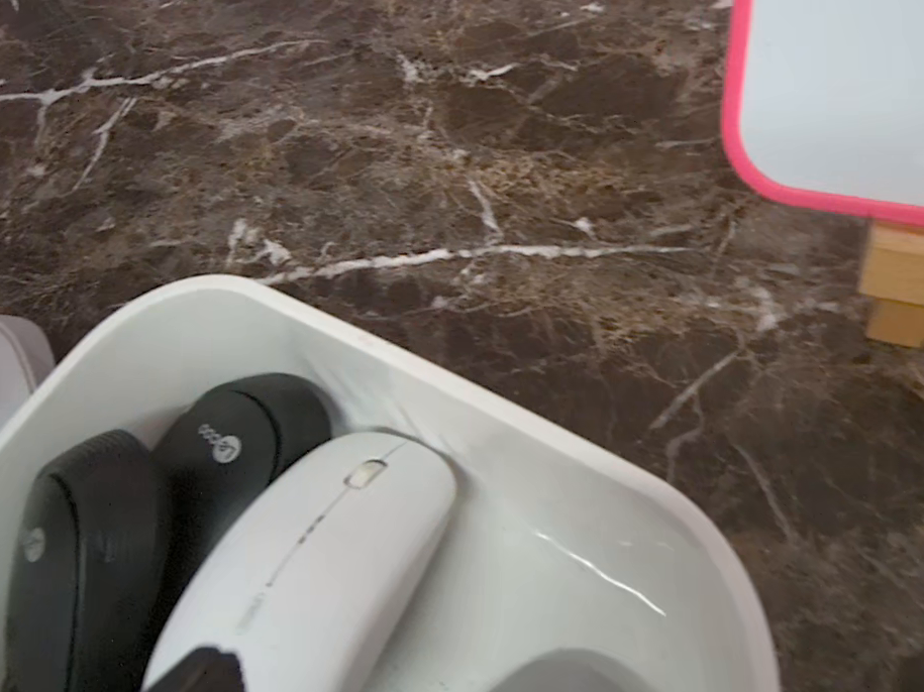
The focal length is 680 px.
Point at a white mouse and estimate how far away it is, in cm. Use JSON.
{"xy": [296, 596], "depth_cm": 19.4}
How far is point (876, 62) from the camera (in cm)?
19.7
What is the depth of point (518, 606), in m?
0.228
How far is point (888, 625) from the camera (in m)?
0.206
